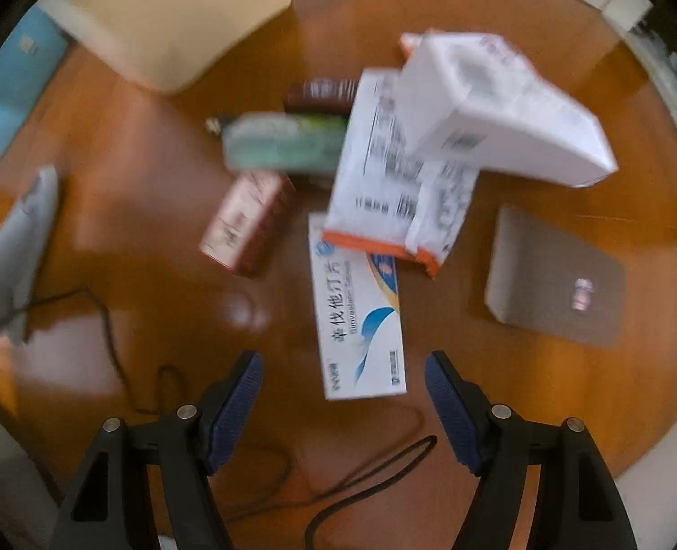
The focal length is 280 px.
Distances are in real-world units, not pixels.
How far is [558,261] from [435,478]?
18.3 centimetres

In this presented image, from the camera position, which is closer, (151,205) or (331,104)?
(331,104)

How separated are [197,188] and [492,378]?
0.248 meters

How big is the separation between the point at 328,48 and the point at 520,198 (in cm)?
20.1

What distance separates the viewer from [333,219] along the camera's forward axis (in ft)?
0.410

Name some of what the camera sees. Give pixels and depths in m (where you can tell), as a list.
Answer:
- white-and-orange box (391, 178): 0.120 m
- red box (246, 223): 0.143 m
- white carton (503, 110): 0.077 m
- blue-and-white medicine box (359, 318): 0.165 m
- black cable (381, 487)

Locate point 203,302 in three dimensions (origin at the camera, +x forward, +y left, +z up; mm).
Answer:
(172, 91, -18)

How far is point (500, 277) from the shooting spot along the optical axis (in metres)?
0.156

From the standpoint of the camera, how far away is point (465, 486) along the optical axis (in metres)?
0.151

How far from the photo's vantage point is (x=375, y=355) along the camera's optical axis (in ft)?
0.534

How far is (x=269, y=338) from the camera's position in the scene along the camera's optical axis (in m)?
0.167

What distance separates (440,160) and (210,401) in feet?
0.449

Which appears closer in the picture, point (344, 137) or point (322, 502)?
point (344, 137)

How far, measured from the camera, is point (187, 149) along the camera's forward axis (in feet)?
0.593

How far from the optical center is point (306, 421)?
16.3cm

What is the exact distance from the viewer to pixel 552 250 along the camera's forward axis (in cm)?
15.7

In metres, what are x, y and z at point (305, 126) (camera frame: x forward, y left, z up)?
(0.133, 0.018, 0.080)
